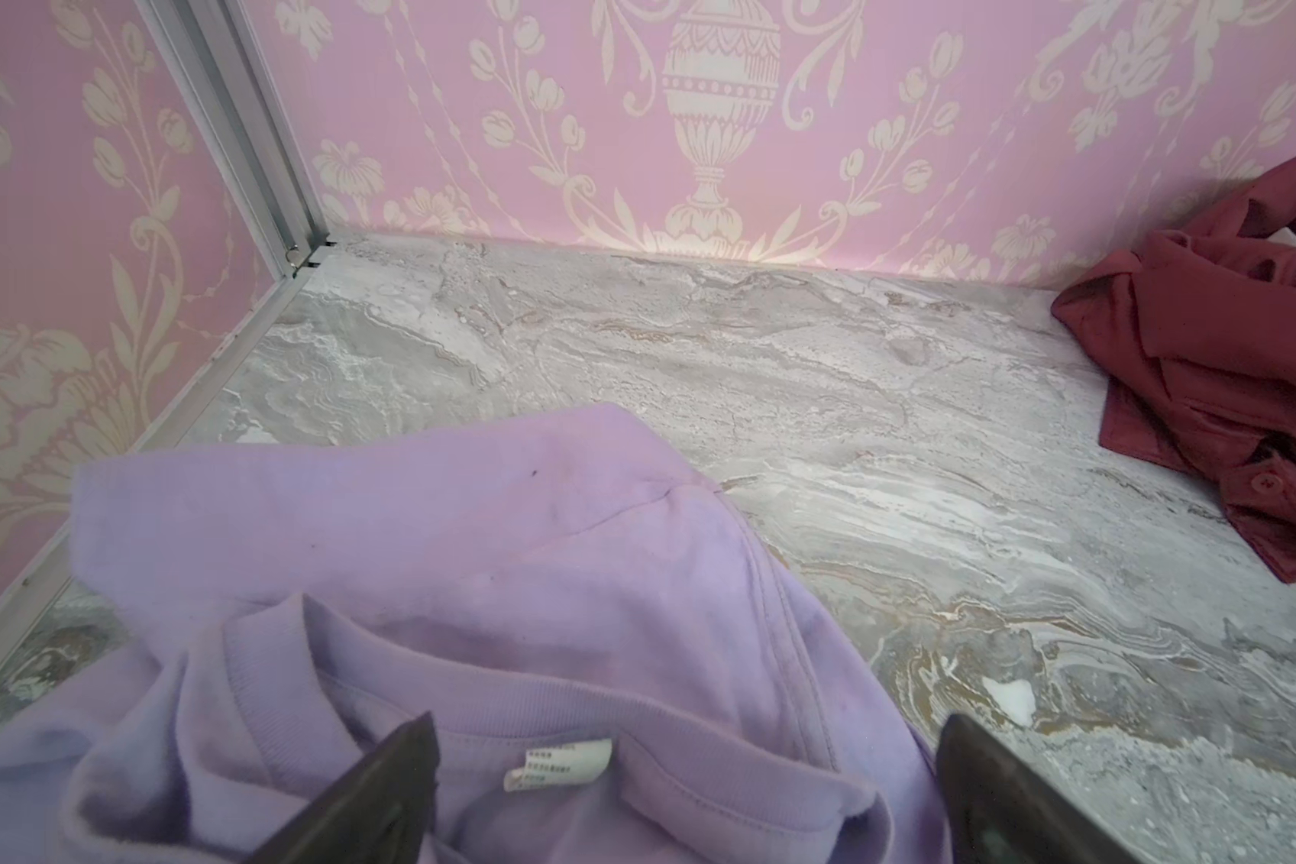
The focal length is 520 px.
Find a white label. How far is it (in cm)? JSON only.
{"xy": [561, 764], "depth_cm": 14.2}
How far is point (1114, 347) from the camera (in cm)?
36.0
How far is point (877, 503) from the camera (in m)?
0.27
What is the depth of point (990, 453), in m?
0.31
